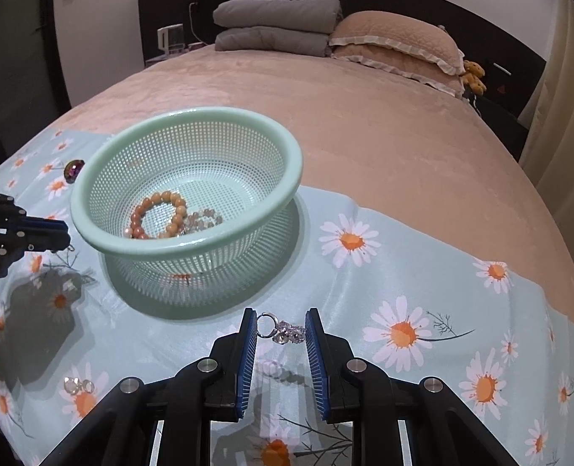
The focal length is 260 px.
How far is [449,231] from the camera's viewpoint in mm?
268

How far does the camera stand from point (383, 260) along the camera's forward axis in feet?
0.743

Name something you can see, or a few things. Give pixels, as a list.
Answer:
- ring (284, 332)

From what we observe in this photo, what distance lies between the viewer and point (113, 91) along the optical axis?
0.645 m

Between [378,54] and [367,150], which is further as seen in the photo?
[378,54]

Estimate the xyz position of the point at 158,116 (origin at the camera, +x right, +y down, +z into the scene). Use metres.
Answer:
(-0.146, -0.139, 0.253)

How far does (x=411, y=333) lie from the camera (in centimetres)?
18.4

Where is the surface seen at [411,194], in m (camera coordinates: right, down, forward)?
(0.163, -0.053, 0.309)

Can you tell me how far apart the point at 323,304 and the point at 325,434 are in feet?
0.336

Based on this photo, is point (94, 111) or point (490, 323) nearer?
point (490, 323)

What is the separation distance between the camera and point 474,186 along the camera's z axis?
352mm

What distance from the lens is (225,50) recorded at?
3.608 feet

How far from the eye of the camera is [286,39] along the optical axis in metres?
1.021

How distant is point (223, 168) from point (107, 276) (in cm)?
18.3

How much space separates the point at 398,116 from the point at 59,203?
26.20 inches

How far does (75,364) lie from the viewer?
13.9 centimetres

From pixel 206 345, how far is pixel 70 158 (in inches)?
17.53

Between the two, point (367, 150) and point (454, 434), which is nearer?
point (454, 434)
